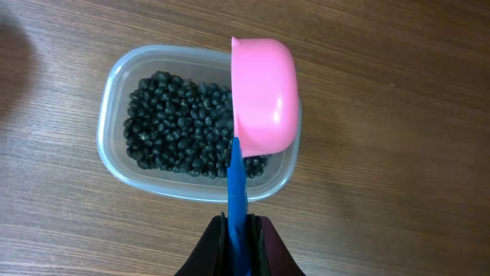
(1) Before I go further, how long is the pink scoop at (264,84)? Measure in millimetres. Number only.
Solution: 66
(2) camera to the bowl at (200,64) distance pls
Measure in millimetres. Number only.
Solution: 208
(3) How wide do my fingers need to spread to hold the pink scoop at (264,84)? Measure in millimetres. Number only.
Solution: 34
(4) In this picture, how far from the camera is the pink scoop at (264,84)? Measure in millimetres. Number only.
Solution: 127
